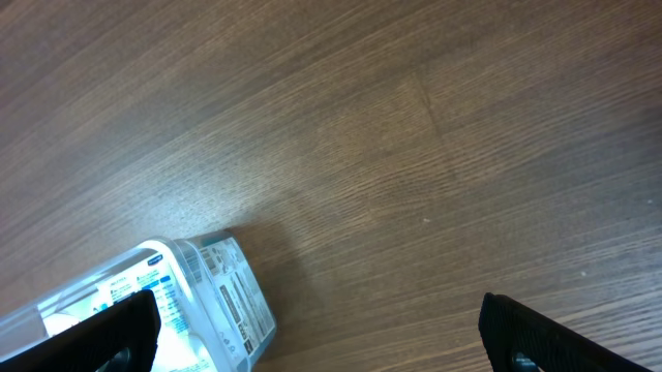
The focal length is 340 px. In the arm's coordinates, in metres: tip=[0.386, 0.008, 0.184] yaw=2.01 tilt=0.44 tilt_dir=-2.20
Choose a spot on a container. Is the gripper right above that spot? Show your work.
Container: at (217, 332)
Spot straight below the gripper: (380, 217)
Offset right in the image ≈ -0.106 m
Offset up in the image ≈ -0.075 m
Image right, in the arm's axes = (cos(yaw), sin(yaw)) = (cos(2.01), sin(2.01)) = (-0.425, 0.905)
Image up, in the arm's axes = (-sin(yaw), cos(yaw)) = (-0.905, -0.425)
Move = offset right × image right + offset up × image up = -0.106 × (-0.425, 0.905) + (-0.075) × (-0.905, -0.425) = (0.113, -0.064) m
Goal = tip + move = (0.386, 0.008) + (0.113, -0.064) = (0.499, -0.056) m
Distance to move = √(0.113² + (-0.064)²) = 0.130 m
Lined up (within 0.02 m)? 0.130 ≥ 0.02, so no
